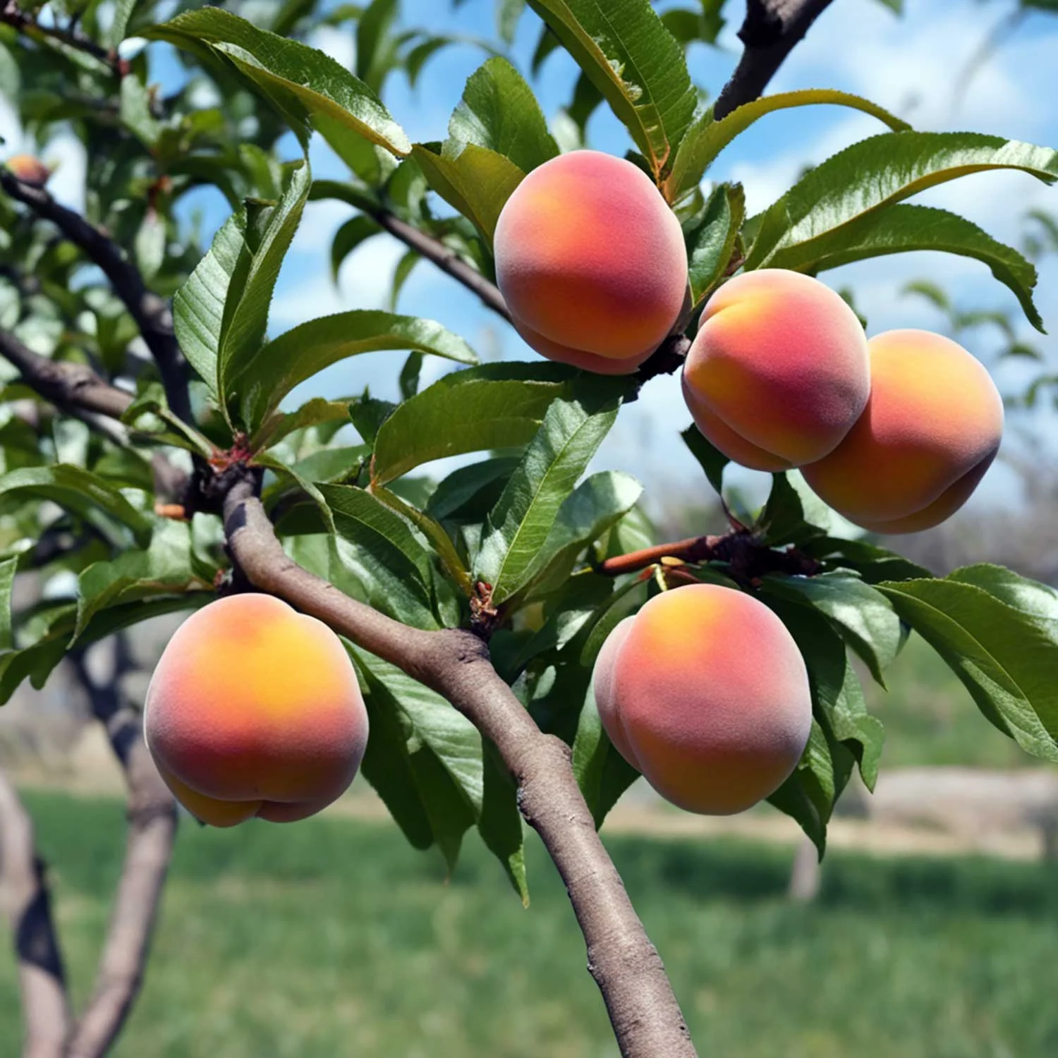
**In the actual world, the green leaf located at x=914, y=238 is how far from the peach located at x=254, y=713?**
about 0.255m

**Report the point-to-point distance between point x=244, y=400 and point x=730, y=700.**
about 0.214m

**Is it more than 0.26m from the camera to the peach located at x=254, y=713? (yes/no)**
yes

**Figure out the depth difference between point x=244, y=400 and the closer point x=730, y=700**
about 0.107m

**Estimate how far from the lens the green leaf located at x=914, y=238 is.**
about 0.577m

